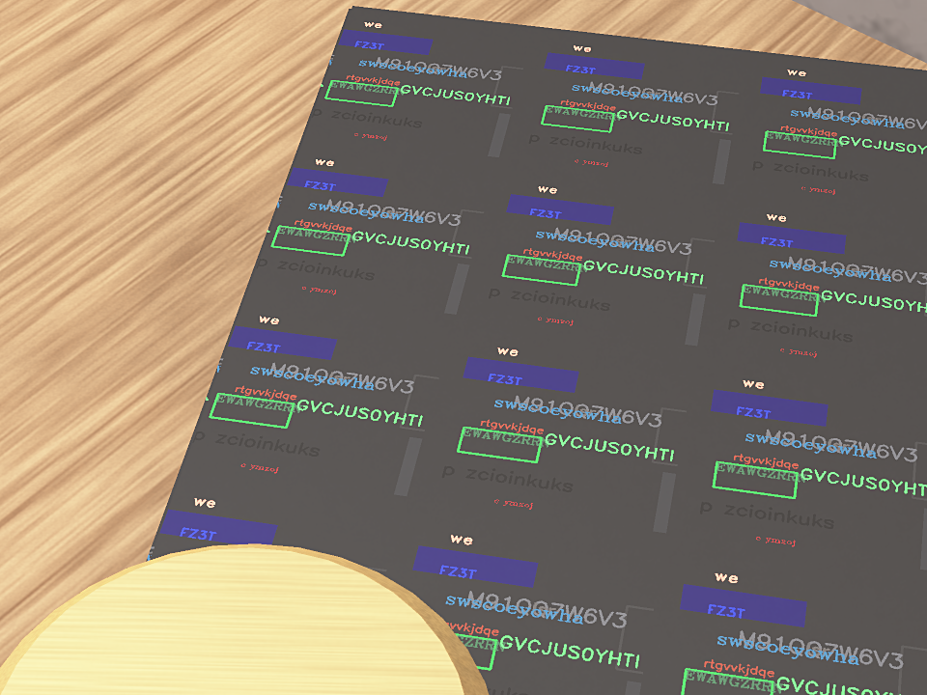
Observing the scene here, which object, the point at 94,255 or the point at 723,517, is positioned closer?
the point at 723,517

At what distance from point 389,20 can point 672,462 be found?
163 mm

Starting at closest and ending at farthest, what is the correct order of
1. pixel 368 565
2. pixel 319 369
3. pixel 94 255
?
pixel 368 565 < pixel 319 369 < pixel 94 255

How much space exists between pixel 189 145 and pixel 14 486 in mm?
115

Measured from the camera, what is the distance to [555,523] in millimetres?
461

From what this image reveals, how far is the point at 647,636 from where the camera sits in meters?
0.441

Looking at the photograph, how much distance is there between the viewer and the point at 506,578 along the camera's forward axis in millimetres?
452

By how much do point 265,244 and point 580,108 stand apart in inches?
3.46

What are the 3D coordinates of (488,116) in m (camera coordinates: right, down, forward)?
(0.006, -0.056, 0.551)

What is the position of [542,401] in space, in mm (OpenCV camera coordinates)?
(17, 12, 485)

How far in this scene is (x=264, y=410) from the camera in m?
0.484

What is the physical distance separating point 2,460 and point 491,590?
0.116 meters

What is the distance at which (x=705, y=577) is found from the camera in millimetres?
451

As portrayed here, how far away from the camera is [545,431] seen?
0.479 metres

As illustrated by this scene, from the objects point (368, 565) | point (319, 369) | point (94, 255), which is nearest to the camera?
point (368, 565)

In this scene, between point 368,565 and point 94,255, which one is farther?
point 94,255

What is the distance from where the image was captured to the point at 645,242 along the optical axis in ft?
1.704

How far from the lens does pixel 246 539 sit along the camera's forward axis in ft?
1.506

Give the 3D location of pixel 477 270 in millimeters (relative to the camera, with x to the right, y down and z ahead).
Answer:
(3, -17, 513)

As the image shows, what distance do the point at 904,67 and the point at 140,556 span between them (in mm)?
242

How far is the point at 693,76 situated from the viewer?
0.561 m

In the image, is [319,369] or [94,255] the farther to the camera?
[94,255]
